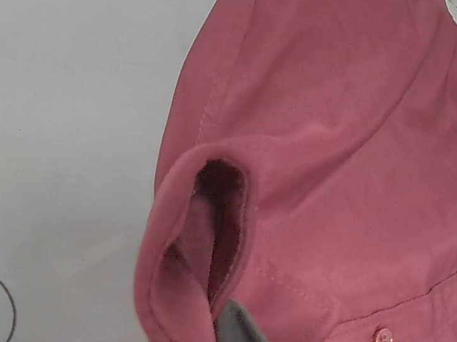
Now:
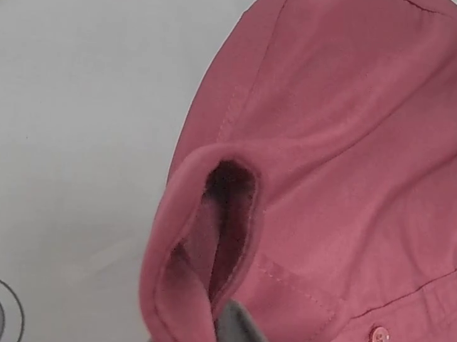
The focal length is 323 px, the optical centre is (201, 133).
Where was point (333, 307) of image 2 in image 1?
[331, 303]
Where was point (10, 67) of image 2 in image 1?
[4, 59]
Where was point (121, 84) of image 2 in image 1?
[116, 77]
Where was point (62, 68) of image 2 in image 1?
[57, 60]
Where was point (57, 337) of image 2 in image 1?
[50, 333]
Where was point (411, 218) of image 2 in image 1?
[410, 214]
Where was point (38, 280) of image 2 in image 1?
[31, 274]
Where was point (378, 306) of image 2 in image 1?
[377, 303]
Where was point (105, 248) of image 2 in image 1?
[99, 243]
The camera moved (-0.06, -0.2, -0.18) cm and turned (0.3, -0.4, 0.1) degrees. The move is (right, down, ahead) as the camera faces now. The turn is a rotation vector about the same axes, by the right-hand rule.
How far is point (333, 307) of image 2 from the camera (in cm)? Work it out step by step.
Match in image 1: (331, 303)
Lens distortion: too large to triangulate
Estimated depth ≈ 10.9 cm
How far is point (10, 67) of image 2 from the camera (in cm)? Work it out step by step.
Match in image 1: (4, 59)
Lens distortion: too large to triangulate
Estimated depth ≈ 11.1 cm
